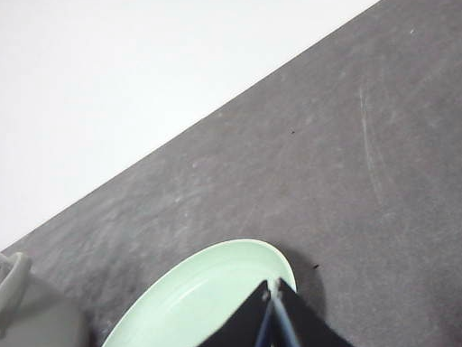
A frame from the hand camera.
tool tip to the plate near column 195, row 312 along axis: 17.8 cm.
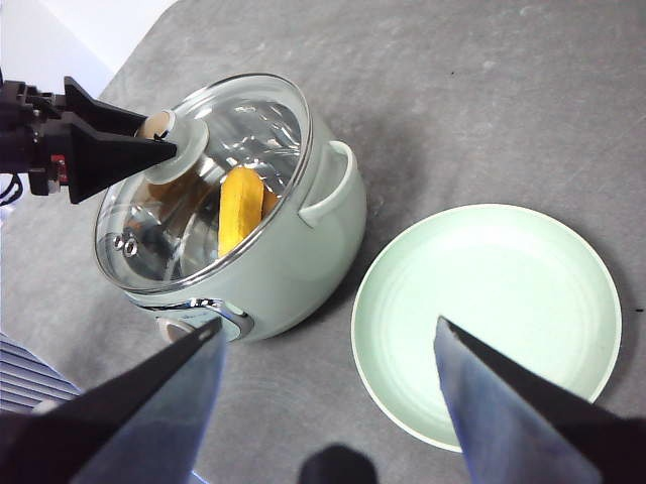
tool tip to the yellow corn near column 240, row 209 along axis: 30.3 cm.
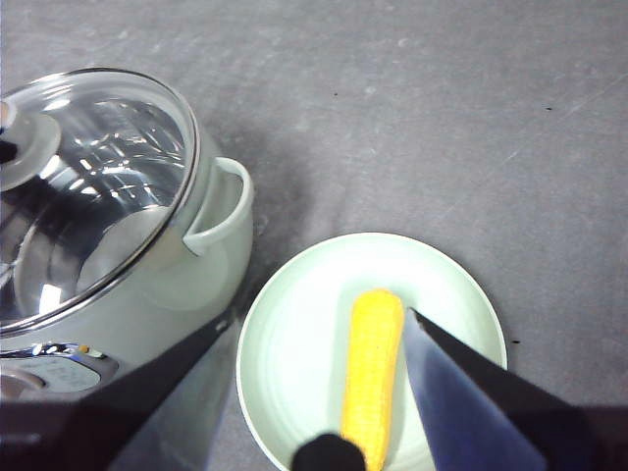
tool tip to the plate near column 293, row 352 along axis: 18.6 cm.
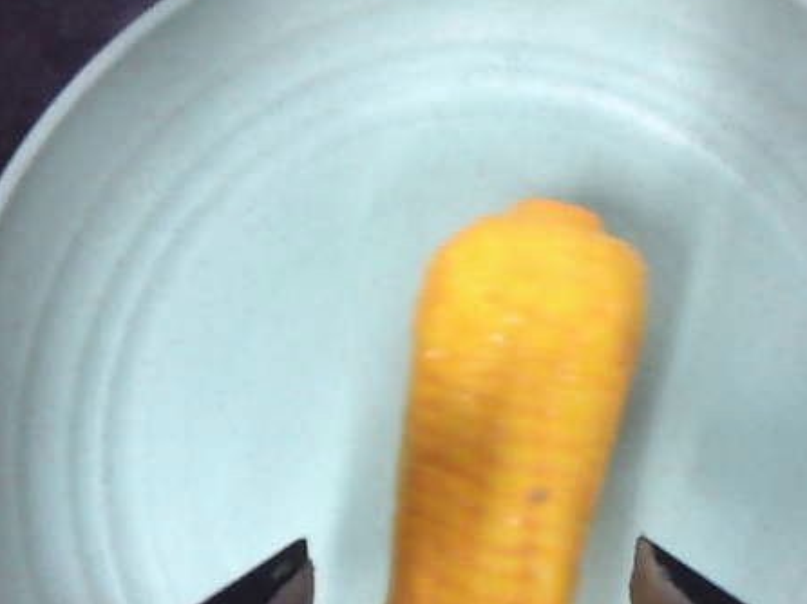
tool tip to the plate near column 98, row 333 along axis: 4.5 cm.
